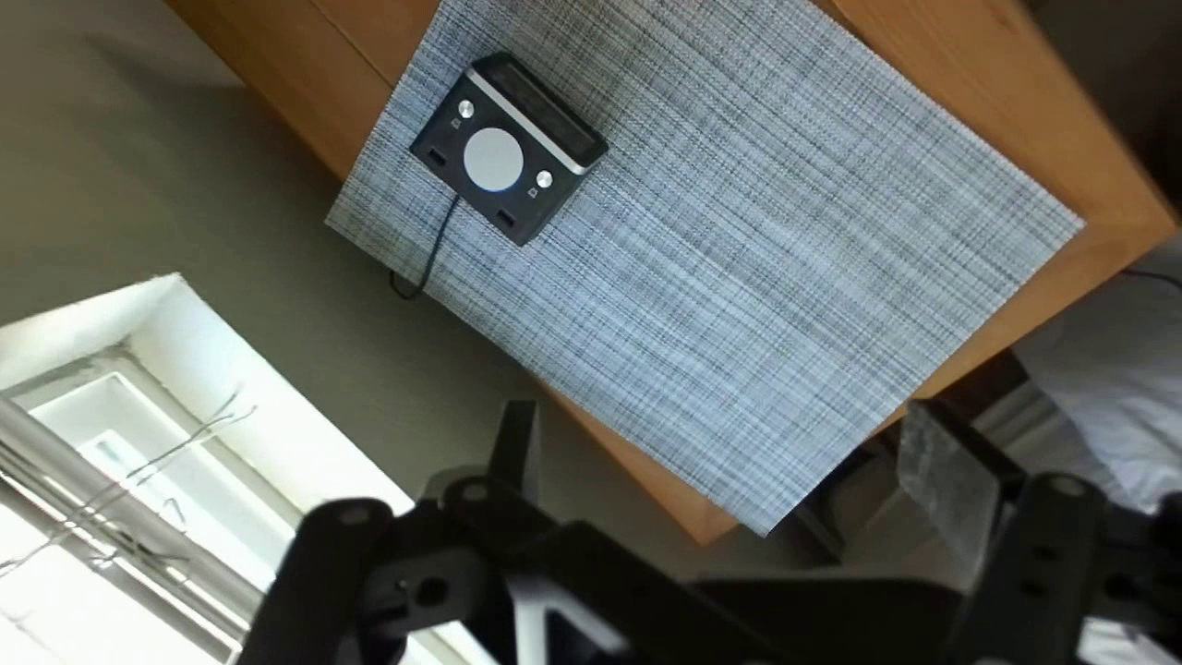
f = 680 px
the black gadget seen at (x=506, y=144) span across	10.0cm
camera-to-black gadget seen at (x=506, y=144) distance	43.4cm
